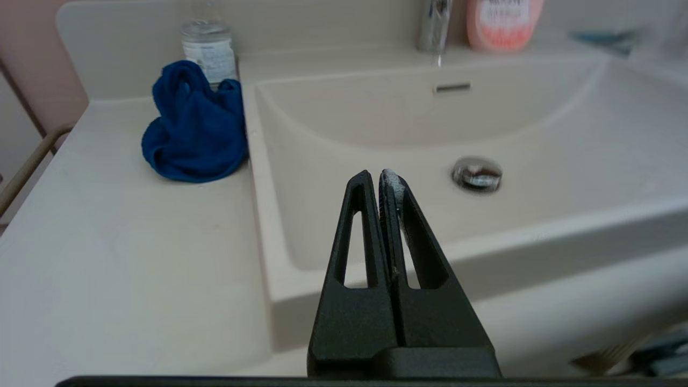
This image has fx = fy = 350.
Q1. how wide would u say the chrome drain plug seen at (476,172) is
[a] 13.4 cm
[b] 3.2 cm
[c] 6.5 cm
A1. [c] 6.5 cm

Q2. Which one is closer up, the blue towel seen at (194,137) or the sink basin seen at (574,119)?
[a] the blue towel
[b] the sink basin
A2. [a] the blue towel

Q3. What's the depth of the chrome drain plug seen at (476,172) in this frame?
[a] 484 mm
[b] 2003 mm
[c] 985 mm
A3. [a] 484 mm

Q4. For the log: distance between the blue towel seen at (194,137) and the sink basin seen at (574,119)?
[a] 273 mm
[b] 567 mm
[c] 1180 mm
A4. [b] 567 mm

